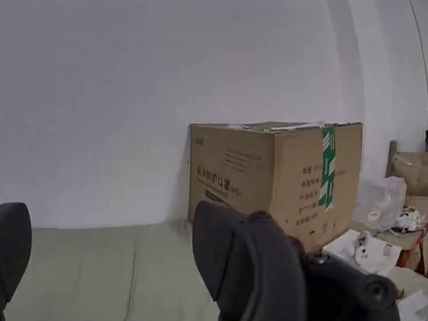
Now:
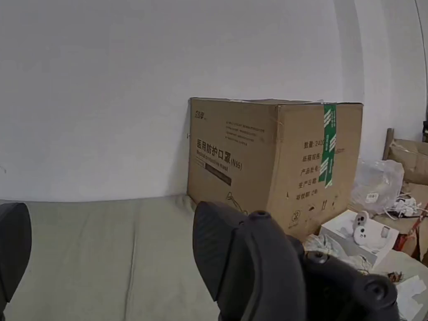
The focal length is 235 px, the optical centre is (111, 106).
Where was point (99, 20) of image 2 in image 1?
[99, 48]
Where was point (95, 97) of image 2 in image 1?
[96, 124]
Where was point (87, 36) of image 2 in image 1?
[87, 64]
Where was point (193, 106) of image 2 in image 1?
[193, 133]
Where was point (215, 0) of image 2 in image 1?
[213, 24]
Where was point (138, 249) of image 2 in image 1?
[137, 275]
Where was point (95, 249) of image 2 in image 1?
[95, 275]
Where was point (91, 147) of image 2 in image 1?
[92, 174]
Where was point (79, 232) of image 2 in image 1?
[79, 258]
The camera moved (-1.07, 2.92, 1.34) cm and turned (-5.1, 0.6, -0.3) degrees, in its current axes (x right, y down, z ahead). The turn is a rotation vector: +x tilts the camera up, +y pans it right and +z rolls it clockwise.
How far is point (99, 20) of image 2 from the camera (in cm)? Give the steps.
Same point in image 1: (99, 48)
Lens distortion: small
With the camera's turn undone = (99, 48) rotated by (5.1, -0.6, 0.3) degrees = (97, 25)
Parallax in y = 25 − 20 = 5 px, too small to triangulate
Depth by eye ≈ 106.1 cm
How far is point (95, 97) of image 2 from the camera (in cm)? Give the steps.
Same point in image 1: (96, 124)
Lens distortion: small
With the camera's turn undone = (96, 124) rotated by (5.1, -0.6, 0.3) degrees = (94, 103)
Parallax in y = 103 − 97 = 6 px, too small to triangulate
Depth by eye ≈ 108.0 cm
